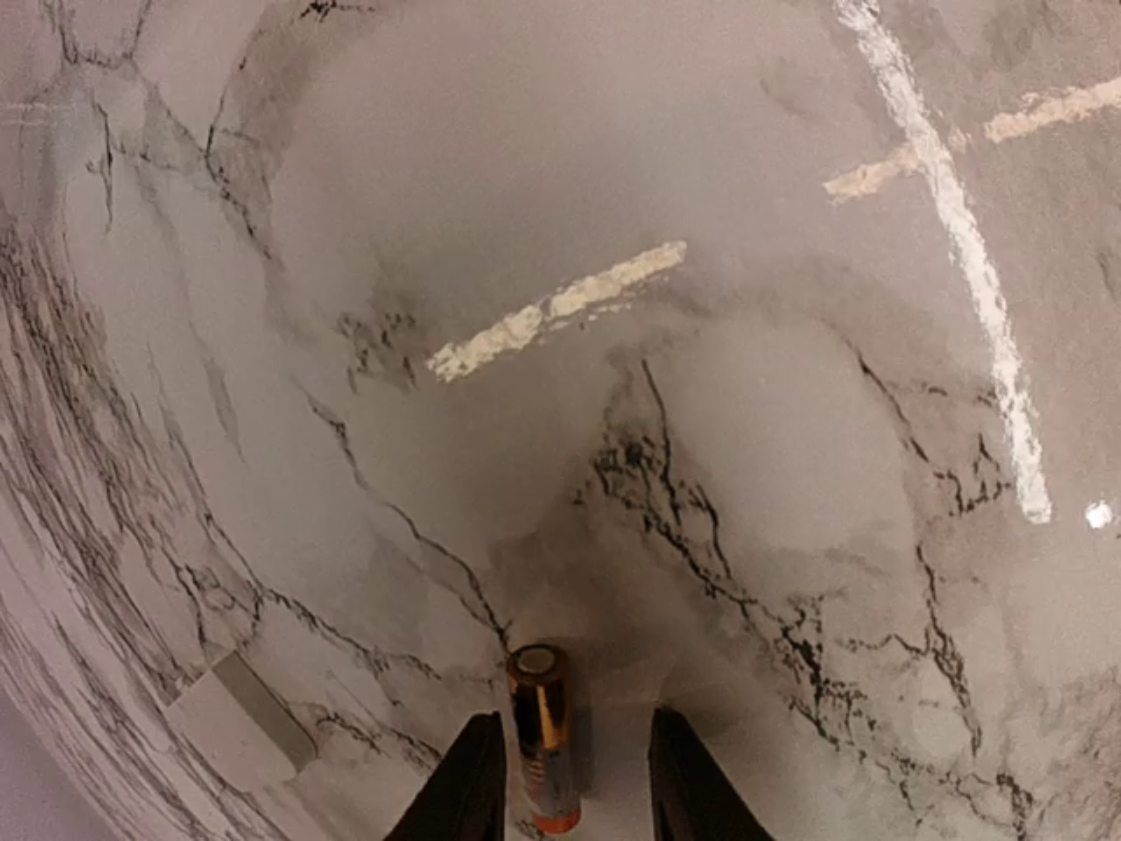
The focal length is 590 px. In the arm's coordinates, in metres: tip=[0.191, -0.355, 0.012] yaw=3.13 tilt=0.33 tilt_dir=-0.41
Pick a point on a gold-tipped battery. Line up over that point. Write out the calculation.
Gold-tipped battery: at (538, 673)
Where the gripper would land: (577, 739)
Gap right in the picture ≈ -0.006 m
Gap up in the picture ≈ 0.014 m
Picture right, in the arm's axes = (cos(yaw), sin(yaw)) = (cos(3.13), sin(3.13)) = (-1.000, 0.012)
Picture up, in the arm's axes = (-sin(yaw), cos(yaw)) = (-0.012, -1.000)
Move = gap right * picture right + gap up * picture up = -0.006 * (-1.000, 0.012) + 0.014 * (-0.012, -1.000) = (0.006, -0.014) m
Goal = tip + move = (0.191, -0.355) + (0.006, -0.014) = (0.197, -0.369) m
Distance to move = sqrt(0.006^2 + (-0.014)^2) = 0.015 m
Lined up already (within 0.02 m)? 0.015 < 0.02, so yes
